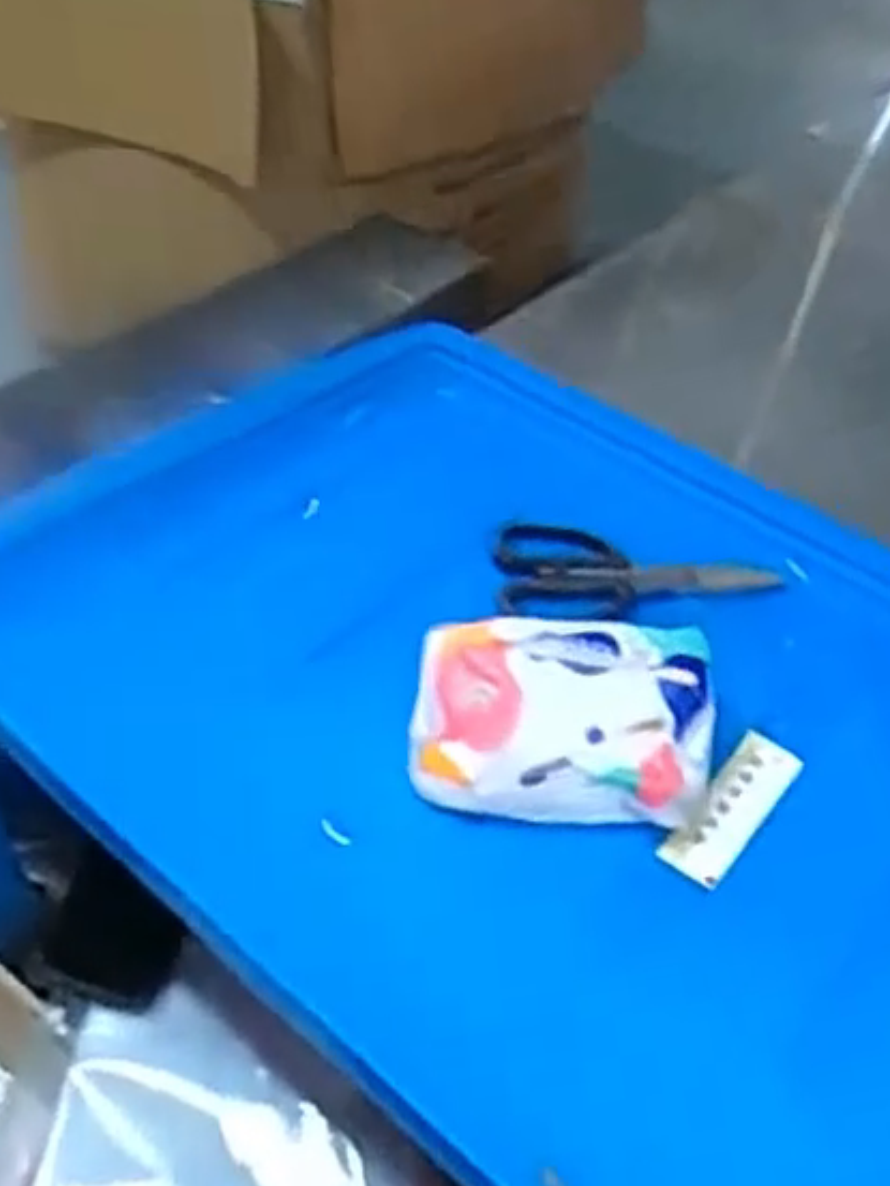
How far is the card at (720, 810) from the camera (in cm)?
62.7
